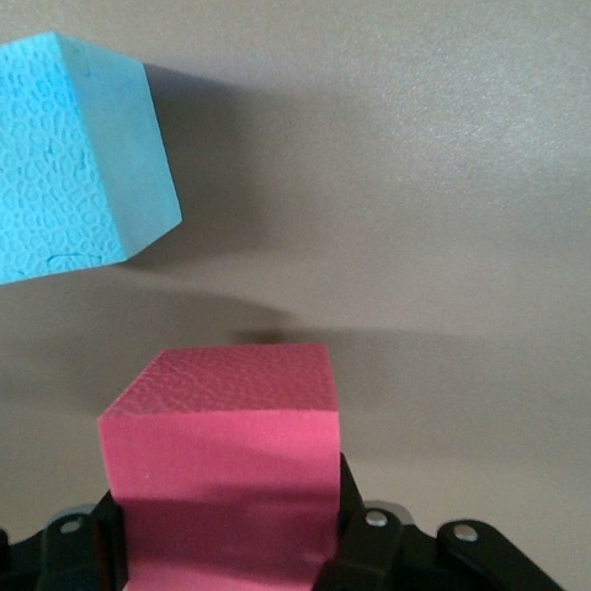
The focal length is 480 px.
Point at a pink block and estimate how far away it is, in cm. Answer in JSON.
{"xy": [221, 440], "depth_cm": 10.8}
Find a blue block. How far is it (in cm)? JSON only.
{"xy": [20, 147], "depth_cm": 12.1}
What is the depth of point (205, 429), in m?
0.107
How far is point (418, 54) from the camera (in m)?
0.161
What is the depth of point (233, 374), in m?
0.134
